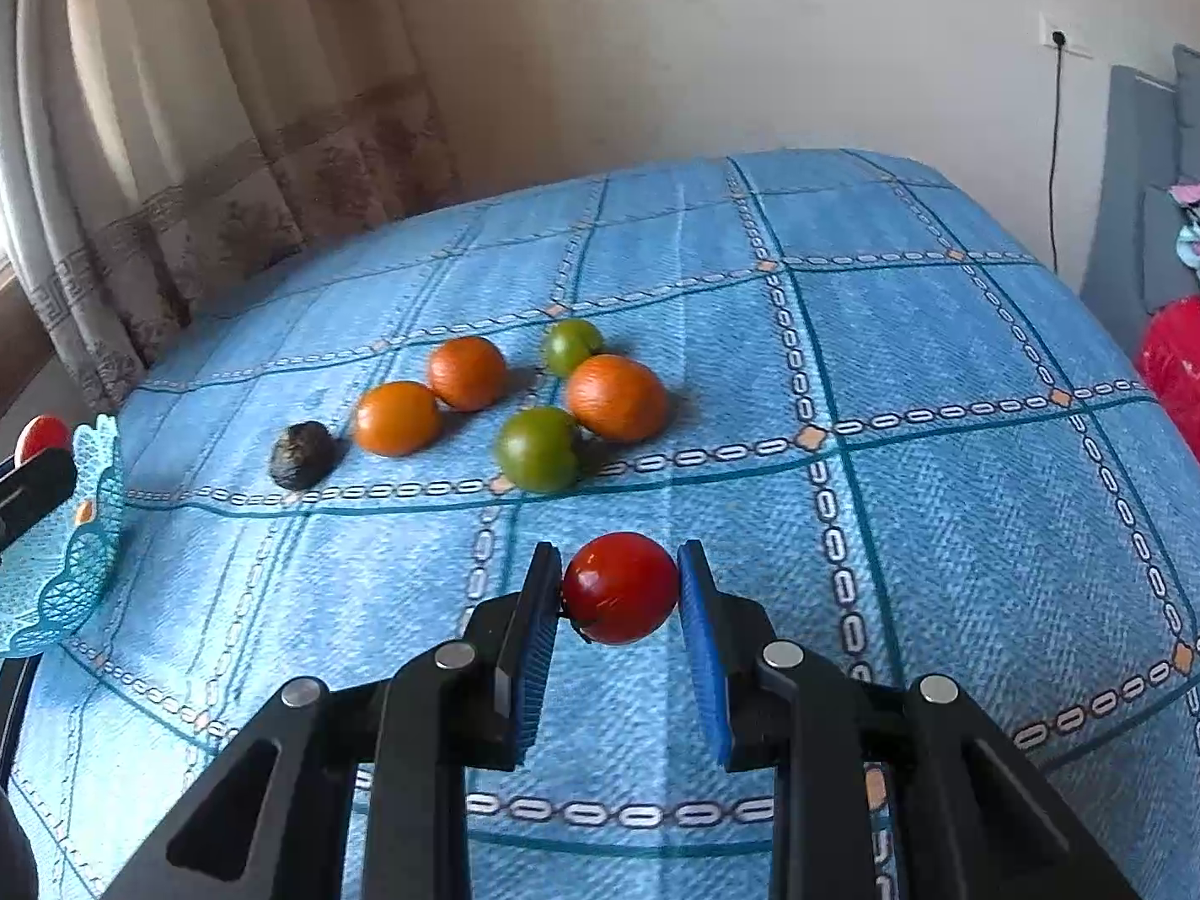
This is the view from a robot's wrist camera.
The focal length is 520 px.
distance from camera to the red tomato seen at (621, 585), in centimetres? 11.0
What does the red tomato seen at (621, 585) measure across, in centimetres? 2.7
camera to the green fruit seen at (537, 444) distance pls
(in centimetres) 18.8
how far between the blue checked bedspread seen at (907, 448) and the green fruit seen at (537, 444)
(in centimetres) 13.8
What's the distance from my viewpoint to the blue checked bedspread seen at (907, 448), in centimetres? 17.1
What's the range from the camera to the dark wrinkled fruit seen at (302, 452), in centimetres? 22.8
